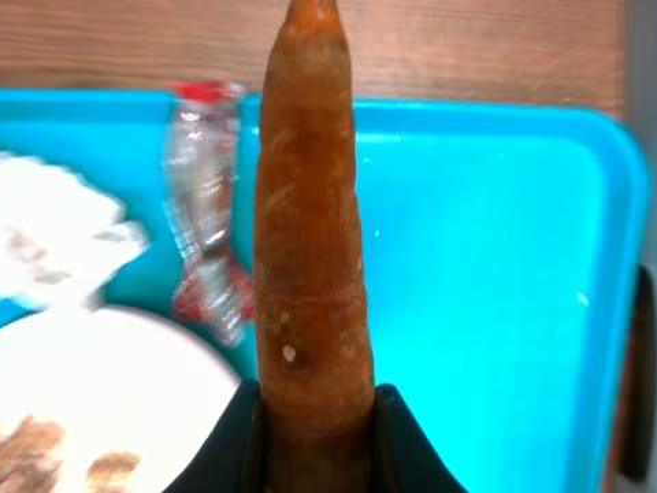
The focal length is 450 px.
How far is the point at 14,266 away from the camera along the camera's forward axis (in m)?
0.214

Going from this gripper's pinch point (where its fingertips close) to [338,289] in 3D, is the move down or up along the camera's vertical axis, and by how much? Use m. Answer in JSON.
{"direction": "up", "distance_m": 0.026}

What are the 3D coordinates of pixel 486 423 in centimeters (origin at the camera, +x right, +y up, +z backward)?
(10.3, -11.6, -29.2)

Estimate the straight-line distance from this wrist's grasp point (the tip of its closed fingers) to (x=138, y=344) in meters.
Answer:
0.182

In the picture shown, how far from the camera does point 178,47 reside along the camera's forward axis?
233 mm

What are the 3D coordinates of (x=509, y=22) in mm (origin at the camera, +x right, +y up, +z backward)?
(100, 124, -247)

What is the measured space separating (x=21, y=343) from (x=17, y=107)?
0.125 metres

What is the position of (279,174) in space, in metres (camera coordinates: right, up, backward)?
(-0.009, 0.013, -0.081)

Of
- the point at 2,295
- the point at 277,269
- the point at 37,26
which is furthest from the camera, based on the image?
the point at 2,295

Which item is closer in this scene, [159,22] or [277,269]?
[277,269]

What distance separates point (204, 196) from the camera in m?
0.199

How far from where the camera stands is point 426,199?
0.259 metres

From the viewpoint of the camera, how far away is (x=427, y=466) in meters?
0.061

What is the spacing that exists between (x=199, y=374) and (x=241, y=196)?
4.09 inches

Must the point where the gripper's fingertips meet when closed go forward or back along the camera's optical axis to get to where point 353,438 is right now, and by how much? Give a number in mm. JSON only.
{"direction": "back", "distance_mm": 17}

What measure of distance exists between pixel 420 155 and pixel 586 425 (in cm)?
20.9

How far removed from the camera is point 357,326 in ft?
0.265

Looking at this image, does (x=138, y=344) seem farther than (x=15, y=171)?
Yes

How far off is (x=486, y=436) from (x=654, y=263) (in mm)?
147

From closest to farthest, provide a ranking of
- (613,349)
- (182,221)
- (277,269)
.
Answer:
(277,269) → (182,221) → (613,349)

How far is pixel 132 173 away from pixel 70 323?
0.287 feet

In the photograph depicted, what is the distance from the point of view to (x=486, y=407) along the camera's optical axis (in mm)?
289

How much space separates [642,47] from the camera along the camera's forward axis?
249 mm

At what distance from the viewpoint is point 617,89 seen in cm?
26.0

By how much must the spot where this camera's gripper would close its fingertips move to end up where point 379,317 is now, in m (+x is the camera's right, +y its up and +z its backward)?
(0.034, -0.009, -0.175)

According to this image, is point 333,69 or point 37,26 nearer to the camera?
point 333,69

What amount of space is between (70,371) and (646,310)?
34.0 cm
